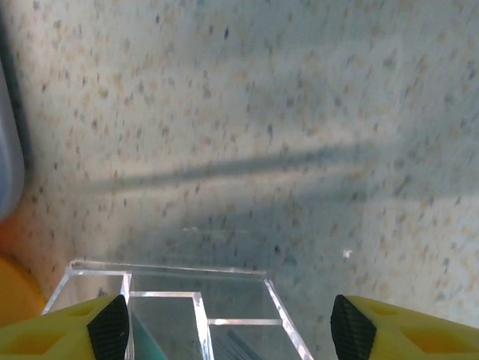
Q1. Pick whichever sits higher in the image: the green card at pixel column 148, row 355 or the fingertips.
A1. In the image, the fingertips appear higher than the green card at pixel column 148, row 355.

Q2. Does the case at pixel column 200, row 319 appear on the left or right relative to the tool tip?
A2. Pretty sure it's left.

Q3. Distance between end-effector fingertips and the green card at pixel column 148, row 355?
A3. I estimate 7.5 cm.

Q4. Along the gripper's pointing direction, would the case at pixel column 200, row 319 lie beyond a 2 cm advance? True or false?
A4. True

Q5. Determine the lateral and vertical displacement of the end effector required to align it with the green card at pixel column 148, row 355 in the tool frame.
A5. It's 3.7 cm left and 5.9 cm down in the gripper's frame.

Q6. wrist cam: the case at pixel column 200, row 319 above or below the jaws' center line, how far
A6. Looks like 4.3 cm down.

